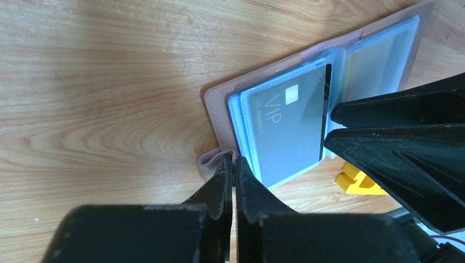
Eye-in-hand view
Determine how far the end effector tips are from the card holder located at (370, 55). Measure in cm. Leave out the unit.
10.7
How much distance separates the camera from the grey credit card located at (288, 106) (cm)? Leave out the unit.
13.9
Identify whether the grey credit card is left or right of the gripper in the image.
right
